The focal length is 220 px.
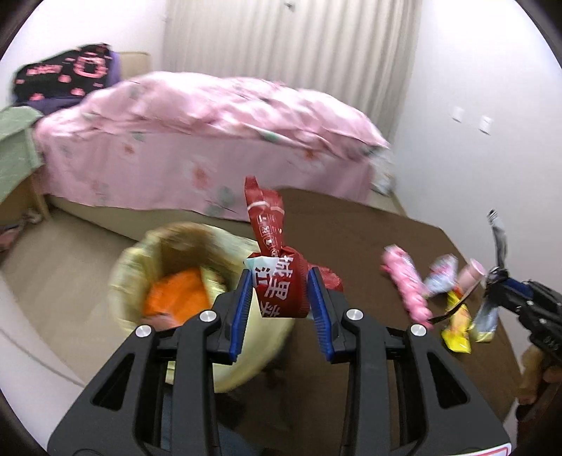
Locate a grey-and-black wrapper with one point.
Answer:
(498, 235)

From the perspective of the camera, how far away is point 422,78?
1274mm

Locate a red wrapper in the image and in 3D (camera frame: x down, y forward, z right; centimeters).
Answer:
[277,266], at (2.5, 12.7, -0.1)

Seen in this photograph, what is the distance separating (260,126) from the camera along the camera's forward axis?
1.695ft

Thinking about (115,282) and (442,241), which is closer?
(115,282)

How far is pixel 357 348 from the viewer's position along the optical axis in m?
0.06

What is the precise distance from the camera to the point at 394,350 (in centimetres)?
6.2

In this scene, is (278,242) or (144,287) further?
(144,287)

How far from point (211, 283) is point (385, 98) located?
2346 mm

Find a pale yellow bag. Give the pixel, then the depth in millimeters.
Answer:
[140,266], 273 millimeters

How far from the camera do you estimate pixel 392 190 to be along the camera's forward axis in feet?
5.99

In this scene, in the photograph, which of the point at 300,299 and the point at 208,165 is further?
the point at 208,165

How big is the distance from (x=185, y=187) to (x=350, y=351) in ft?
2.22

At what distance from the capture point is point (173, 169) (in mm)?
604

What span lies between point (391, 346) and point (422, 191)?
1.66 metres

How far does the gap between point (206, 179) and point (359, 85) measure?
2022mm

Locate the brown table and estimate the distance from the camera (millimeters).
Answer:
(351, 228), 406 millimeters

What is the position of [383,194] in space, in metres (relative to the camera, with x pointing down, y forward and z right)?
(-0.271, 1.795, 0.948)

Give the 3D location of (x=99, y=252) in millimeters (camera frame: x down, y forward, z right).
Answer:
(139, 775, -869)

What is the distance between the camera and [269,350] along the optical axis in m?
0.20

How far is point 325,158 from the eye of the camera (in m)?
0.53
